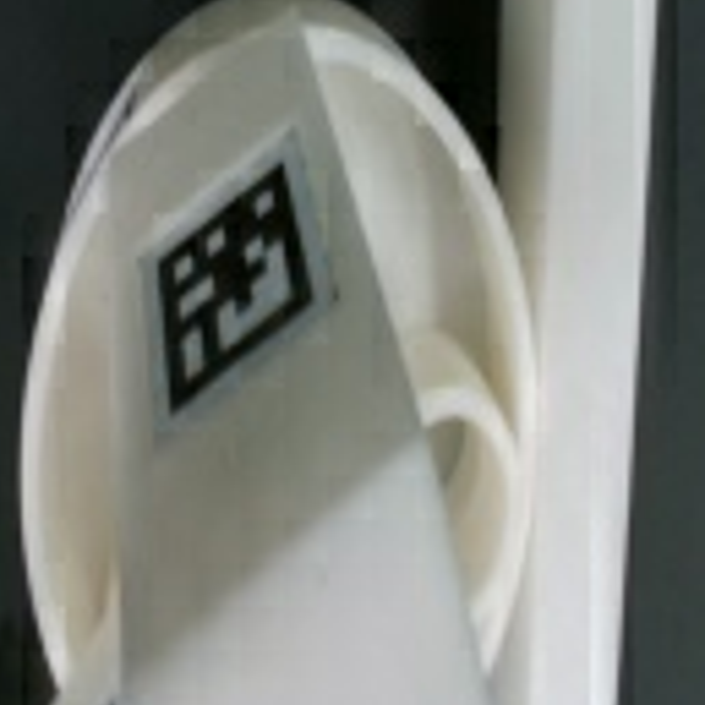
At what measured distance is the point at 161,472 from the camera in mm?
103

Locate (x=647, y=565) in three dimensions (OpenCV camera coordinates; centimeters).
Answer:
(7.5, 3.0, 22.6)

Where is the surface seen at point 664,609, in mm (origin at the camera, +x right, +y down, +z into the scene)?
(81, 37, 229)

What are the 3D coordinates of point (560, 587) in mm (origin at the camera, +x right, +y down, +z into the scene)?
(44, 28, 186)

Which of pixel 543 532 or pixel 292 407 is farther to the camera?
pixel 543 532

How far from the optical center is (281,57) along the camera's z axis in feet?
0.45

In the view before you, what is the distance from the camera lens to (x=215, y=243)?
120mm

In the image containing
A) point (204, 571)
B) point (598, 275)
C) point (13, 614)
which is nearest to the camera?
point (204, 571)

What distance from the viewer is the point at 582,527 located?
0.18 meters

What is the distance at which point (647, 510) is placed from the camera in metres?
0.22

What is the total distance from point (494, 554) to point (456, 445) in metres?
0.02

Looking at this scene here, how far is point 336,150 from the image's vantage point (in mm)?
120

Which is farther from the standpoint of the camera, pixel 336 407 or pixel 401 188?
pixel 401 188

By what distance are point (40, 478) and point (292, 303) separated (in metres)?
0.07

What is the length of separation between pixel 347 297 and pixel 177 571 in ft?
0.09

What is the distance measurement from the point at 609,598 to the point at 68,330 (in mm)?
116

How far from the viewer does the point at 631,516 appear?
0.22m

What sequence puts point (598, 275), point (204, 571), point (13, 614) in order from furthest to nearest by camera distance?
1. point (13, 614)
2. point (598, 275)
3. point (204, 571)

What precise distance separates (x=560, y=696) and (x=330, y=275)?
0.11 meters

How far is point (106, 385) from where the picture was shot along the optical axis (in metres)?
0.18

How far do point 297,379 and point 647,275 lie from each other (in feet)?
0.44

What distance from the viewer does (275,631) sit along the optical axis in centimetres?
9.3
